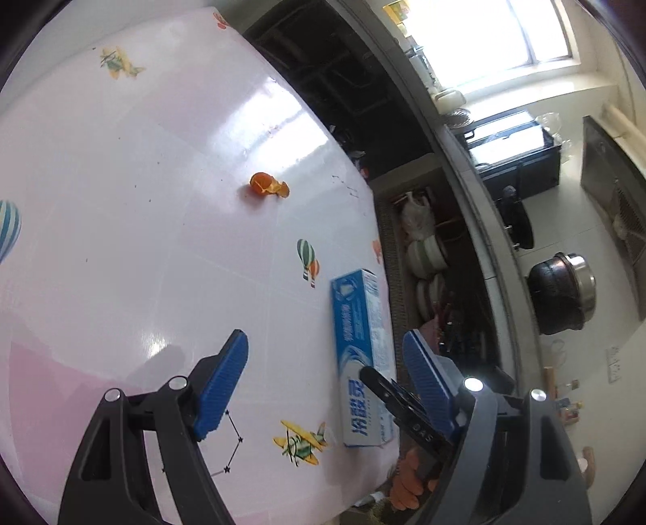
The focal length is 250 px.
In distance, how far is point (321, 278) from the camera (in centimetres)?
30.2

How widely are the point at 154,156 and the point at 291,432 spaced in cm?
26.8

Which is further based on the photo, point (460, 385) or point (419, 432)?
point (419, 432)

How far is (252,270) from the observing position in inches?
8.55

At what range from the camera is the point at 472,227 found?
72.1cm

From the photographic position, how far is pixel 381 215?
1.097 m

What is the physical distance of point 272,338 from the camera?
0.212 meters

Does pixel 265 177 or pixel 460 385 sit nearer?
pixel 460 385

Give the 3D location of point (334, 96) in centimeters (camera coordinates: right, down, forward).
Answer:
(6.9, -99.3, 115.1)

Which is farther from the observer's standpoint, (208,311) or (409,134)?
(409,134)

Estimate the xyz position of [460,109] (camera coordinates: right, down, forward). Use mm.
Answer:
(941, -1109, 1234)

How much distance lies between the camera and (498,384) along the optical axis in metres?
0.161

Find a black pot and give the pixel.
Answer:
(565, 298)

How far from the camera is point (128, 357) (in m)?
0.111

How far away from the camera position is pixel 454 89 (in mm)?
1136

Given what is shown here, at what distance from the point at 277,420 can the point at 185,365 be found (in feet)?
0.309

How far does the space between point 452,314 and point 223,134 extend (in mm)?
1038

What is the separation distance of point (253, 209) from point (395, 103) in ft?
4.368

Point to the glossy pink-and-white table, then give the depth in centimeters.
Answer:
(141, 201), 14.2 centimeters
